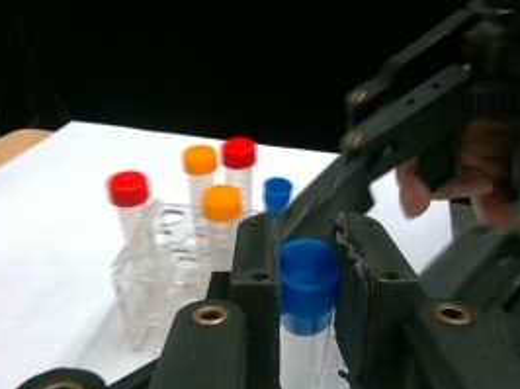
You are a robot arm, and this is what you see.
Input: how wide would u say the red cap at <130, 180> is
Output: 18 millimeters
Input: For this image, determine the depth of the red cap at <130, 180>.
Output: 221 millimeters
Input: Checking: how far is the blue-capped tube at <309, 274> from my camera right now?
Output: 95 millimeters
